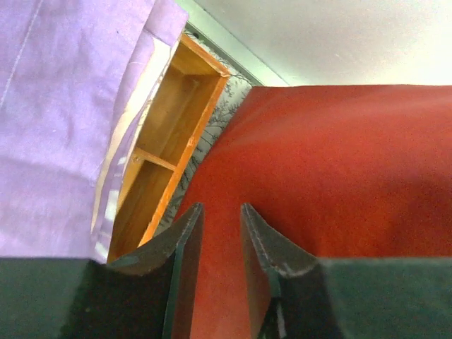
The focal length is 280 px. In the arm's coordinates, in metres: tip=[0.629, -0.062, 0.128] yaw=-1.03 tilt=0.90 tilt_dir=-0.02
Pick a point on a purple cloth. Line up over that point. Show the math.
Purple cloth: at (68, 81)
Where the gripper would land: (210, 203)
Offset right in the image ≈ -0.065 m
Offset up in the image ≈ 0.066 m
Image right, in the arm's axes = (cos(yaw), sin(yaw)) = (cos(-1.03), sin(-1.03)) = (0.515, -0.857)
Image up, in the arm's axes = (-sin(yaw), cos(yaw)) = (0.857, 0.515)
Move = offset right × image right + offset up × image up = -0.065 × (0.515, -0.857) + 0.066 × (0.857, 0.515) = (0.023, 0.090) m
Target = tip + move = (0.629, -0.062) + (0.023, 0.090) = (0.652, 0.028) m
Length of the move = √(0.023² + 0.090²) = 0.093 m
Lined up already (within 0.02 m)? 0.093 ≥ 0.02, so no
